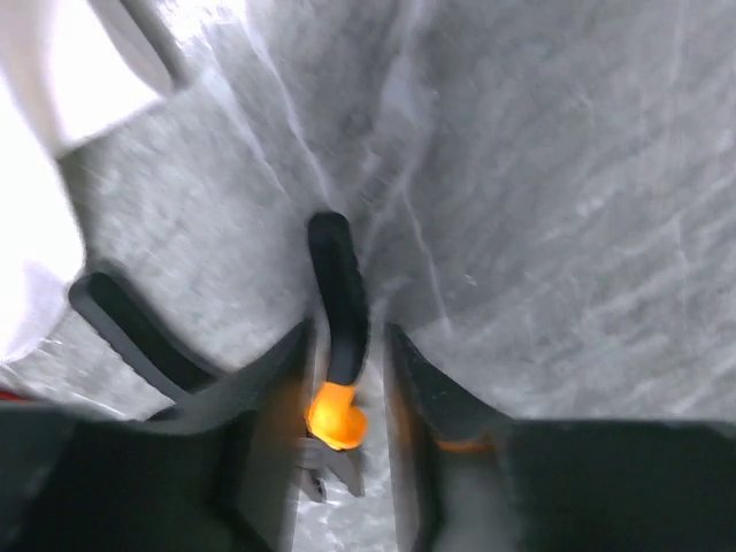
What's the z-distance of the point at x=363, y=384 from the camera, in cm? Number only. 16.9
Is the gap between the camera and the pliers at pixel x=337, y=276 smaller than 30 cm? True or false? true
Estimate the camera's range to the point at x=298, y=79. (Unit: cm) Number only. 10.4
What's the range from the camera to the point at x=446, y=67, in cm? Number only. 10.3
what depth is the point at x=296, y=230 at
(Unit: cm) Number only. 12.8
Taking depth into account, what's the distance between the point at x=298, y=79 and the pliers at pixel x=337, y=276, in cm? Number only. 5.3
